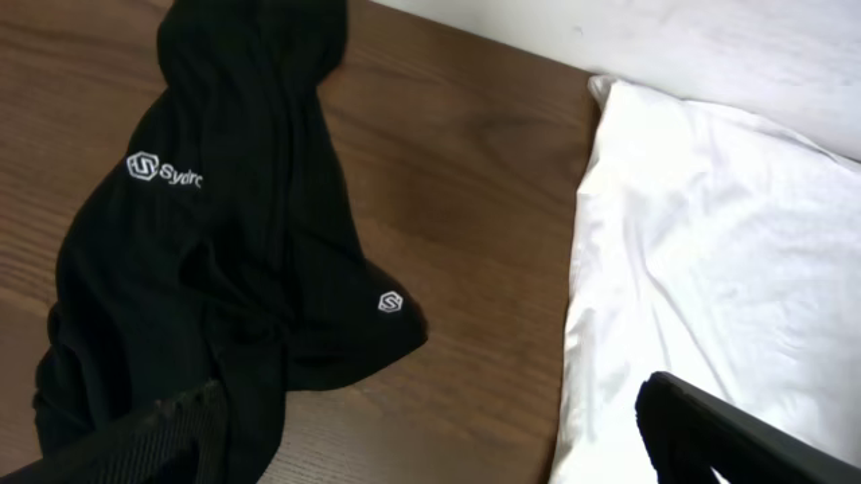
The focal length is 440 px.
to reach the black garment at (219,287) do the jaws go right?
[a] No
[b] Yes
a
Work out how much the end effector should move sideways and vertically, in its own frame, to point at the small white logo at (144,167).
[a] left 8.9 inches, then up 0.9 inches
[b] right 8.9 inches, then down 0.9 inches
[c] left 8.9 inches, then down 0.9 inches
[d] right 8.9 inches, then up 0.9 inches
c
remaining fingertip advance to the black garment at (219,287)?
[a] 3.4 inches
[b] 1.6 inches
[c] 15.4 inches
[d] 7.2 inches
d
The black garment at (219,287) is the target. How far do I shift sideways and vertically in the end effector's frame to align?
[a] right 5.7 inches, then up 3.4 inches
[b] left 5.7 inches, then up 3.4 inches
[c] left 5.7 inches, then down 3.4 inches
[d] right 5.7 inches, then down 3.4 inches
c
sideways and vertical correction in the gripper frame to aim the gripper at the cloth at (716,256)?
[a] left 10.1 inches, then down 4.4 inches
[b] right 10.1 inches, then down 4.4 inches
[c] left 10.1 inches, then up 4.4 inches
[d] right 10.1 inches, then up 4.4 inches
b
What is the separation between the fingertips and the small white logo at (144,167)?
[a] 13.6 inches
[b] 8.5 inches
a
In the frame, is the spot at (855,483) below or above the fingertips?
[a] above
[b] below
b
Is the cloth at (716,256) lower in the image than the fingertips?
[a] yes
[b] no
b
